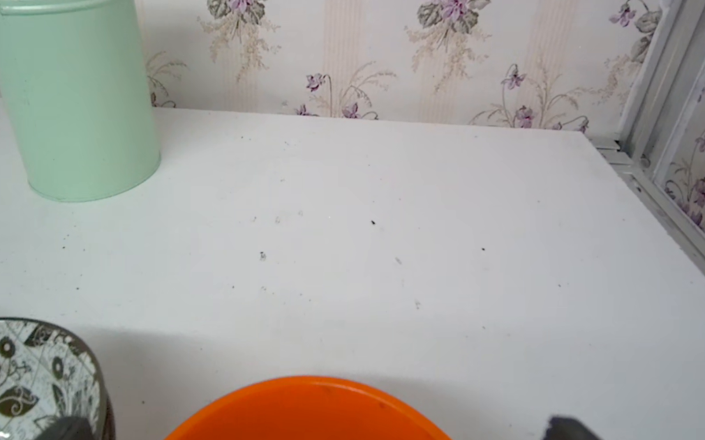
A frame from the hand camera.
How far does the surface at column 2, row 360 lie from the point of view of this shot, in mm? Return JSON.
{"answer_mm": 178}
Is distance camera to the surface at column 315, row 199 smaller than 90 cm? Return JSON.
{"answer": true}
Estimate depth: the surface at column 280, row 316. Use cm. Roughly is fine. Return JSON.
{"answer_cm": 28}
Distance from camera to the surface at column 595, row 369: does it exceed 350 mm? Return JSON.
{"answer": false}
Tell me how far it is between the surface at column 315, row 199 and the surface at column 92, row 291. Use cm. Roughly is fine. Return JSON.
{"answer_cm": 17}
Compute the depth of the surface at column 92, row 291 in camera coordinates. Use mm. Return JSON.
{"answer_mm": 279}
